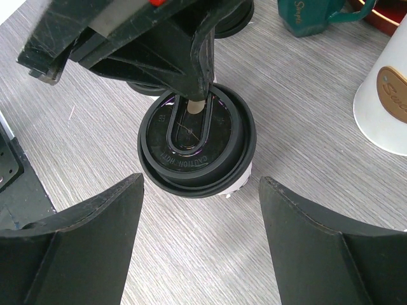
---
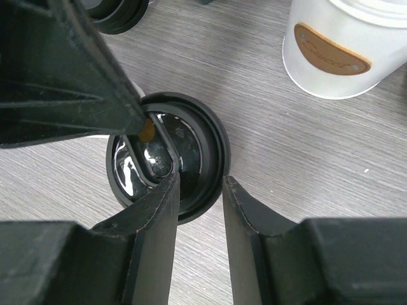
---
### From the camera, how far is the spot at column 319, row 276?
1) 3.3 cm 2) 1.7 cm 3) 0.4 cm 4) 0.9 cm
1

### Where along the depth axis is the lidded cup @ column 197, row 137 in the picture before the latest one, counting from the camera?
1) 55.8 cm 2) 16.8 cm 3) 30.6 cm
2

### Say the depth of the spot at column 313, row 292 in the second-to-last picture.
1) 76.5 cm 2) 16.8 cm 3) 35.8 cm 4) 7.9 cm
4

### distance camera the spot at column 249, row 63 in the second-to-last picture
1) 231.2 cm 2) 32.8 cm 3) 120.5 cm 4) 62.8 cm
2

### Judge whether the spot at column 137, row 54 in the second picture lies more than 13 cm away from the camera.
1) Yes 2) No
1

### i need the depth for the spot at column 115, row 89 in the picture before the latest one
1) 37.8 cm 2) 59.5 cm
1

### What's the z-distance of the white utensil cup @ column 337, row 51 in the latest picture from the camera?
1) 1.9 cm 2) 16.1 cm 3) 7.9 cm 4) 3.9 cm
2

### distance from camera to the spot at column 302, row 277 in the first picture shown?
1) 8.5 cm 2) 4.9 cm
1

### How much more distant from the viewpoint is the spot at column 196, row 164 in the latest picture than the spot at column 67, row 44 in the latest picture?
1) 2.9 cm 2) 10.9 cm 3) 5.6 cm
3

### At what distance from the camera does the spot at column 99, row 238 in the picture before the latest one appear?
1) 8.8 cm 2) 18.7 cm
1

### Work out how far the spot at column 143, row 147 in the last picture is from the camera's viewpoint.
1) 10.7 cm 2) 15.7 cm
2

